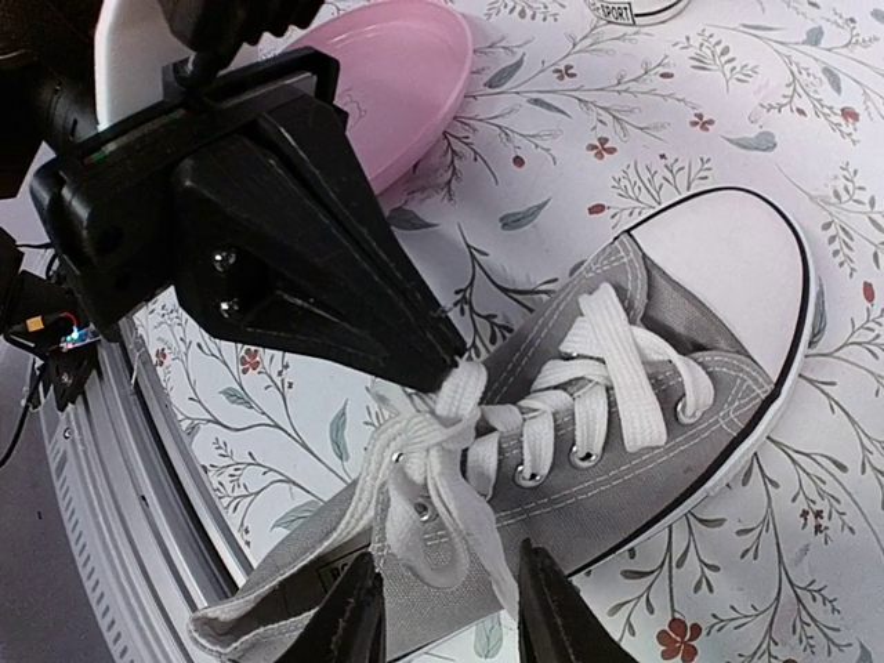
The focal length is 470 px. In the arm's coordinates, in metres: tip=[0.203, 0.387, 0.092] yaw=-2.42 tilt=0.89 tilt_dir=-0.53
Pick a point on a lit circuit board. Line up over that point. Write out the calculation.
Lit circuit board: at (78, 334)
Spot straight below the gripper: (481, 559)
Error right in the image: about -0.362 m
Error up in the image: about 0.137 m
Image right, in the arm's axes = (cos(yaw), sin(yaw)) = (cos(-2.42), sin(-2.42)) = (-0.751, -0.661)
Image up, in the arm's axes = (-sin(yaw), cos(yaw)) = (0.661, -0.751)
Move = error right * image right + error up * image up = -0.362 * (-0.751, -0.661) + 0.137 * (0.661, -0.751) = (0.362, 0.136) m
Target = tip + move = (0.203, 0.387) + (0.362, 0.136) = (0.565, 0.523) m
Distance to move = sqrt(0.362^2 + 0.136^2) = 0.387 m
Already lined up (within 0.02 m)? 0.387 >= 0.02, so no
